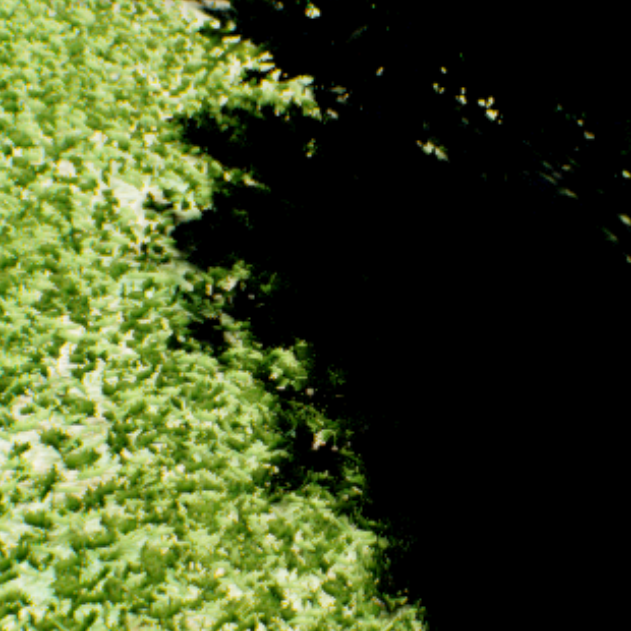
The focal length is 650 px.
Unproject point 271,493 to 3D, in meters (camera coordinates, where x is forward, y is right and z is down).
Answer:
(3.18, -0.20, 0.88)

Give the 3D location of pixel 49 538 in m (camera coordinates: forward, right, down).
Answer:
(2.78, -1.05, 0.92)

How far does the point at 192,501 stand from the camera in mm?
3005

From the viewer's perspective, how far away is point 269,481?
323 cm

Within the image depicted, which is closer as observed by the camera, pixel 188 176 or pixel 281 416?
pixel 281 416

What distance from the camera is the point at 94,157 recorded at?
520 cm

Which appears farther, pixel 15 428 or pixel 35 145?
pixel 35 145

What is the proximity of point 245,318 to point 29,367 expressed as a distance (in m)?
1.21

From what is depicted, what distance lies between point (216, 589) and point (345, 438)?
3.69 ft

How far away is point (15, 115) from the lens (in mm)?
5439

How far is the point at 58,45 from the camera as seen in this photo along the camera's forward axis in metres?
6.66

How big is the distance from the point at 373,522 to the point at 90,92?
4.57 m

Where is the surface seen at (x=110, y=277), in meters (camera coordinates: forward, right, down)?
(4.10, -1.16, -0.19)

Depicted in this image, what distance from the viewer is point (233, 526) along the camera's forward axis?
2.94 m

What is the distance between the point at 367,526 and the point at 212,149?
12.6 ft

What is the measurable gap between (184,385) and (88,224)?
1.52 m

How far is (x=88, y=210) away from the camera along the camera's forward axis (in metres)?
4.65

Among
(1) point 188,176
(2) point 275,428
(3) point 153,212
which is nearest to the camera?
(2) point 275,428

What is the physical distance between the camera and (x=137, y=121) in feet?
19.2

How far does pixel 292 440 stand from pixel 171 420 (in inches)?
23.9

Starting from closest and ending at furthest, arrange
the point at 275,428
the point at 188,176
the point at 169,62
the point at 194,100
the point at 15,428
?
the point at 15,428 < the point at 275,428 < the point at 188,176 < the point at 194,100 < the point at 169,62

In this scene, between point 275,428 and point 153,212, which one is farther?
point 153,212

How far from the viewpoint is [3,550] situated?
267cm
